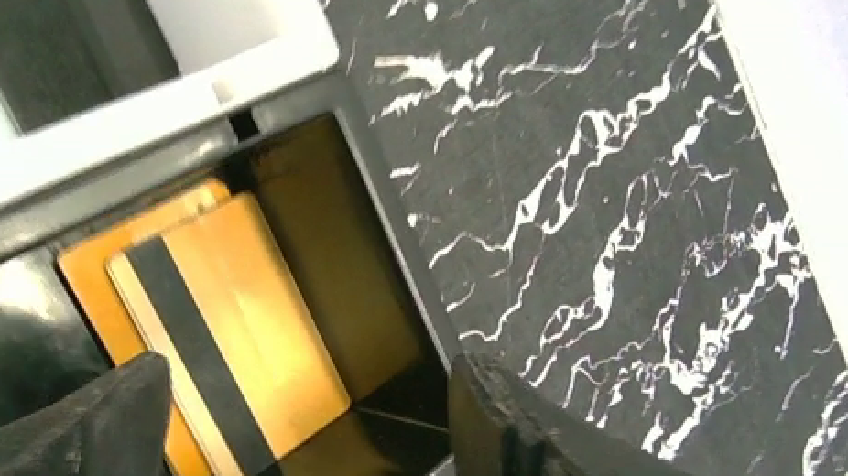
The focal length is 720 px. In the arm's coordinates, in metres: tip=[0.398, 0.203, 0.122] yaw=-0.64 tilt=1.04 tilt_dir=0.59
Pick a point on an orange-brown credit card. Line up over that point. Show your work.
Orange-brown credit card: at (209, 293)
Going straight down, the gripper lands at: (157, 353)
Offset right in the image ≈ 0.013 m
Offset up in the image ≈ 0.020 m
Image right, in the arm's axes = (cos(yaw), sin(yaw)) = (cos(-0.64), sin(-0.64)) = (0.802, -0.597)
Image up, in the arm's axes = (-sin(yaw), cos(yaw)) = (0.597, 0.802)
Move = offset right · image right + offset up · image up = 0.013 · (0.802, -0.597) + 0.020 · (0.597, 0.802) = (0.022, 0.008) m
Goal = tip + move = (0.398, 0.203) + (0.022, 0.008) = (0.420, 0.211) m
Length of the move = √(0.022² + 0.008²) = 0.023 m
Lined up before moving (within 0.02 m)? 0.023 ≥ 0.02, so no
